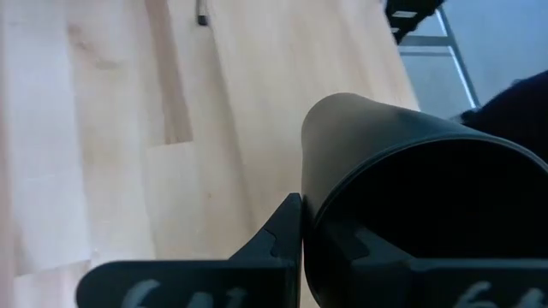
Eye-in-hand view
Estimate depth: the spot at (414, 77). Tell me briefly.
153.7cm from the camera.
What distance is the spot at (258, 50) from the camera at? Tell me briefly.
24.6cm or so.
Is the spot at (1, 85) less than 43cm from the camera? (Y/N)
Y
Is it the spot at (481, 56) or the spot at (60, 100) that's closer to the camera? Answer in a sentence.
It looks like the spot at (60, 100) is nearer.
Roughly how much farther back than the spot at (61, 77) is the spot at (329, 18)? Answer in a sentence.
That's about 5.4cm.
